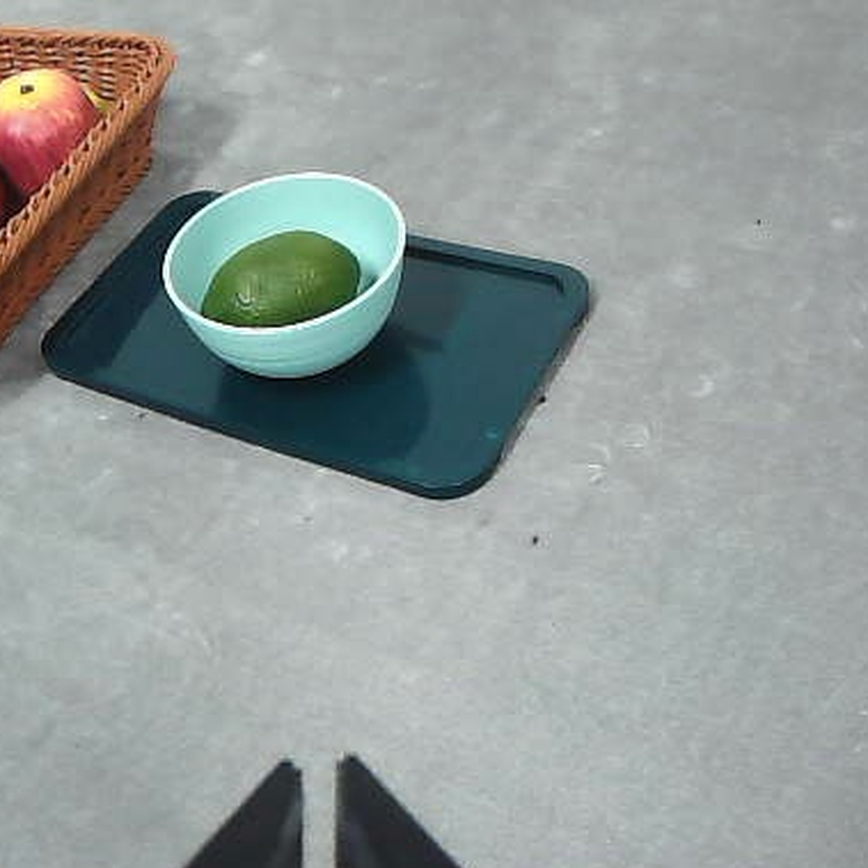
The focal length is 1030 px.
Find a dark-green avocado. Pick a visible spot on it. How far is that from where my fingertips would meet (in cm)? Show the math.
Where the fingertips would meet: pixel (322, 794), depth ≈ 12.3 cm
Dark-green avocado: pixel (285, 275), depth ≈ 50.1 cm
Ahead = object depth - fingertip depth = 50.1 - 12.3 = 37.8 cm
Right of the fingertips ≈ -1.5 cm
Down from the fingertips ≈ -16.1 cm
Distance = √(ahead² + right² + down²) = √(37.8² + (-1.5)² + (-16.1)²) = 41.1 cm
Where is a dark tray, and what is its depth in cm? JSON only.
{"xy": [479, 369], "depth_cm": 51.2}
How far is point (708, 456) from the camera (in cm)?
46.2
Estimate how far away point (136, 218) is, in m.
0.643
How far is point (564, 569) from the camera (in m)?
0.439
